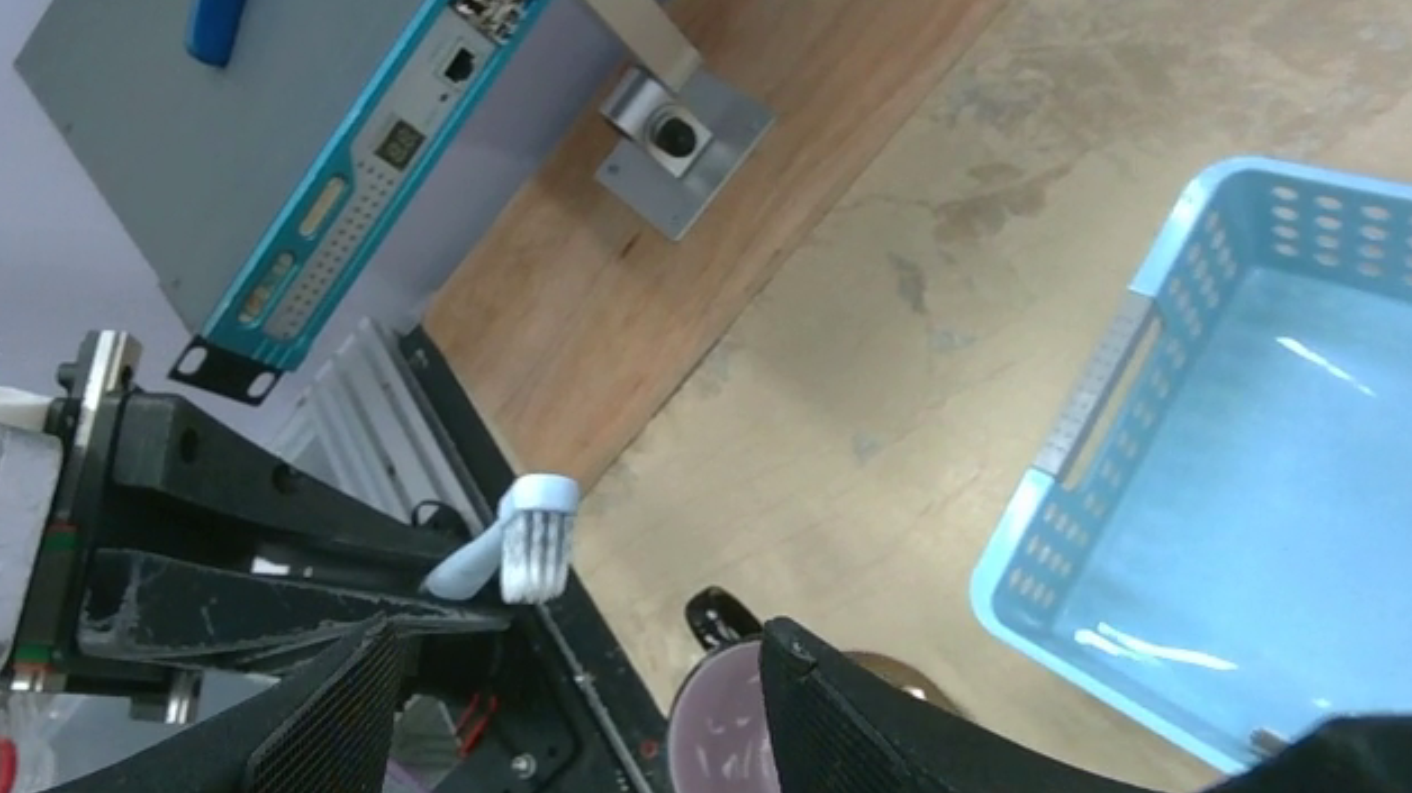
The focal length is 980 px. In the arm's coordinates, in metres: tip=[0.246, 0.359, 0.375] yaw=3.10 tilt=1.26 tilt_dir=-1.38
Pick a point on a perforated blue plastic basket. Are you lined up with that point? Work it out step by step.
Perforated blue plastic basket: pixel (1255, 567)
Spot straight below the gripper: (1078, 764)
Error right in the image ≈ 0.084 m
Error up in the image ≈ 0.071 m
Image right, in the arm's axes = (cos(yaw), sin(yaw)) = (cos(3.10), sin(3.10)) = (-0.999, 0.042)
Image up, in the arm's axes = (-sin(yaw), cos(yaw)) = (-0.042, -0.999)
Move = error right × image right + error up × image up = 0.084 × (-0.999, 0.042) + 0.071 × (-0.042, -0.999) = (-0.087, -0.067) m
Goal = tip + move = (0.246, 0.359) + (-0.087, -0.067) = (0.159, 0.292) m
Distance to move = √((-0.087)² + (-0.067)²) = 0.110 m
Lined up (within 0.02 m)? 0.110 ≥ 0.02, so no
